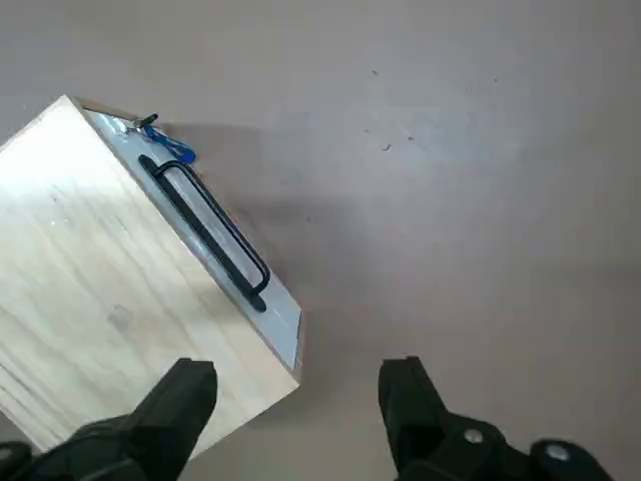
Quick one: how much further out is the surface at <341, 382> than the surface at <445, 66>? 8.8 cm.
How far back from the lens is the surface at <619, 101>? 53.5 cm.
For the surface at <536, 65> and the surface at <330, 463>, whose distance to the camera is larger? The surface at <330, 463>.
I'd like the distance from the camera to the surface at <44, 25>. 51.7 cm.
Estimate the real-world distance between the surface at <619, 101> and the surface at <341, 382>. 57.4 cm.
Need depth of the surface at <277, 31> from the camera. 52.0 cm.
